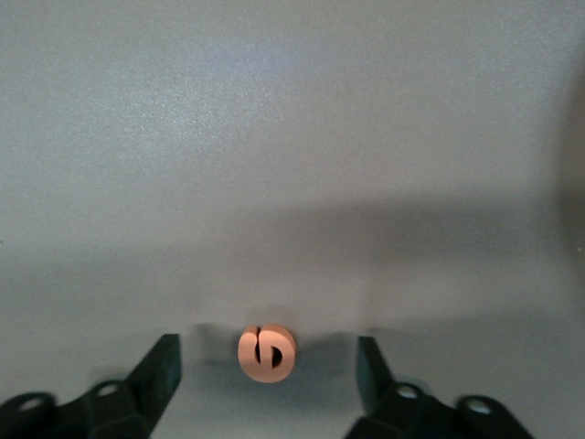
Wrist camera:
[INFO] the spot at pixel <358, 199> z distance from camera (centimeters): 15.1
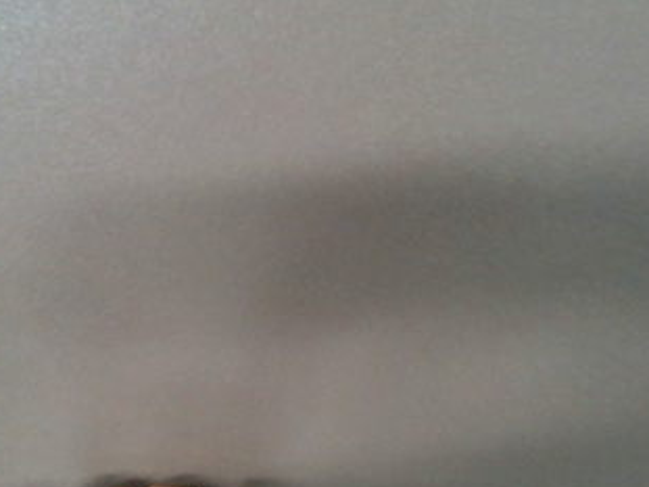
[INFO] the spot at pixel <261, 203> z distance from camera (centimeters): 15.6
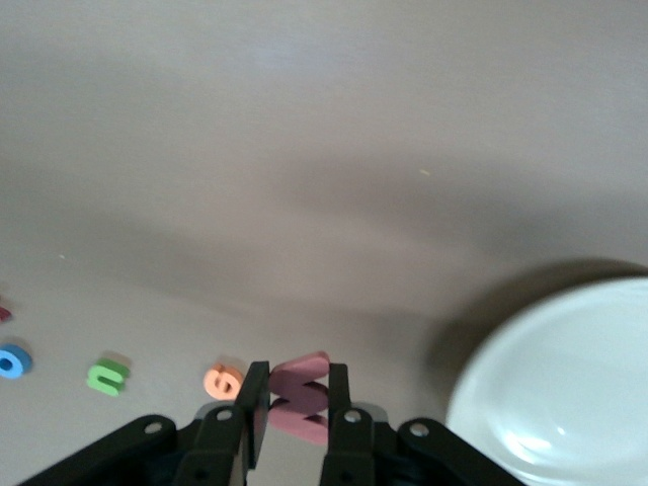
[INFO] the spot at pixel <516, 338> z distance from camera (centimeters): 23.6
